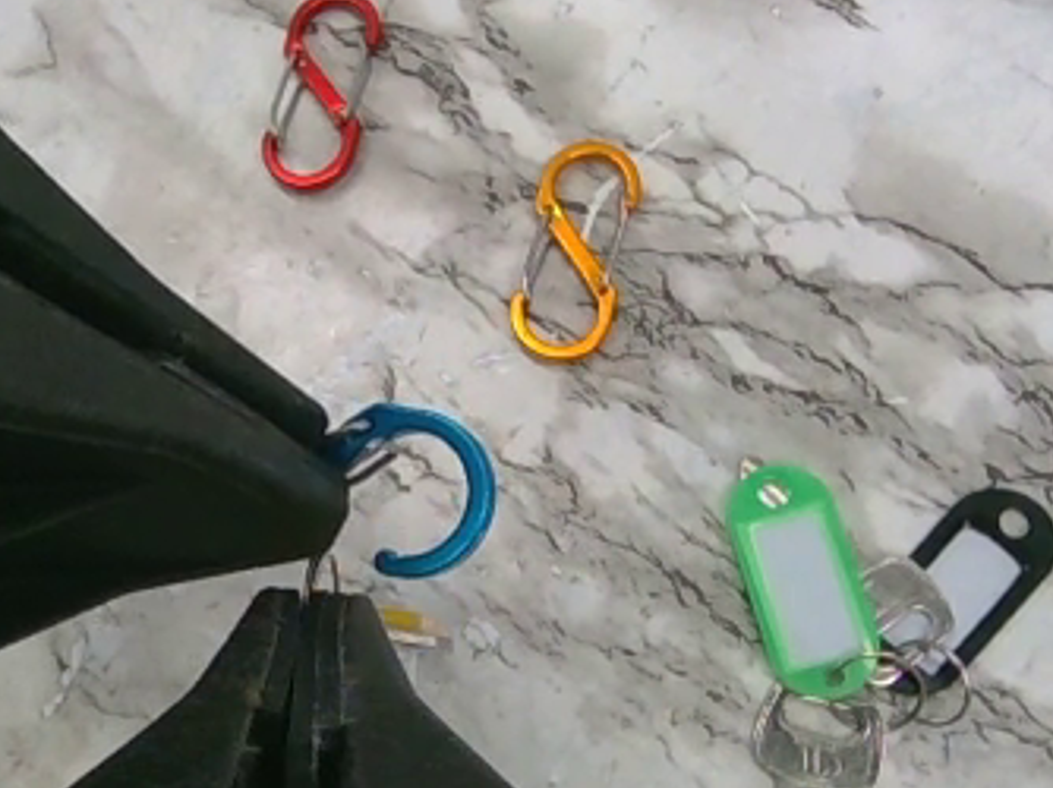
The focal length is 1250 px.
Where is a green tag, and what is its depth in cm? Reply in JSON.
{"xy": [796, 562], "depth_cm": 25.3}
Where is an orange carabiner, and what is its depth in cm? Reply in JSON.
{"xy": [565, 234], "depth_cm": 27.3}
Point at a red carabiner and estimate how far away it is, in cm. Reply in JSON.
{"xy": [307, 77], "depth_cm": 29.4}
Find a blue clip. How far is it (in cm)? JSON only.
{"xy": [383, 420], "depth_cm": 16.4}
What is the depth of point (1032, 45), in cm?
27.2
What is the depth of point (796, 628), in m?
0.250
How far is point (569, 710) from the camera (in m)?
0.259
